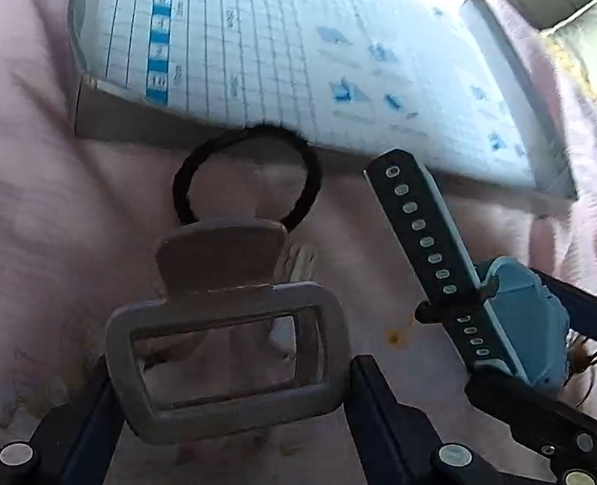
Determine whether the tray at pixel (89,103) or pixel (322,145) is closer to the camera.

The tray at pixel (89,103)

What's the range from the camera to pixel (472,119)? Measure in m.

0.325 m

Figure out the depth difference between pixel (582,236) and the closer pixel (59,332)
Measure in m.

0.229 m

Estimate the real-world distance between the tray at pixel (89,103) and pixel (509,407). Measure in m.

0.186 m

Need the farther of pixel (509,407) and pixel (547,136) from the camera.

Pixel (547,136)

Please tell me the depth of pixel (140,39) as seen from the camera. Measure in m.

0.202 m

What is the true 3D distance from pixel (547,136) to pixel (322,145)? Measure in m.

0.257 m

